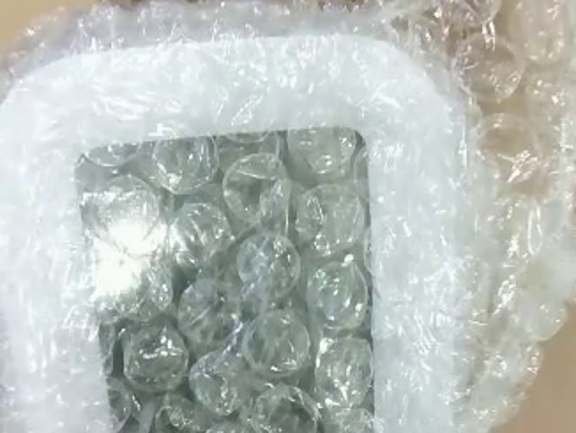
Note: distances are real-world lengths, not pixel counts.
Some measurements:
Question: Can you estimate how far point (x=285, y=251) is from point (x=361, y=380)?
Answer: 2.1 centimetres

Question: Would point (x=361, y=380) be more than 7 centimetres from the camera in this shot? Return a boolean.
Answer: True

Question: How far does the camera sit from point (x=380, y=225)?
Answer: 8.4 centimetres

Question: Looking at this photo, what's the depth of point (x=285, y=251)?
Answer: 8.3 centimetres

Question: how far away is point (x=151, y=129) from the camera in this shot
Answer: 8.0 centimetres

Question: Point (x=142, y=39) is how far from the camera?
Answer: 8.0 centimetres

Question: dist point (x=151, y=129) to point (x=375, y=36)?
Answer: 3.2 centimetres

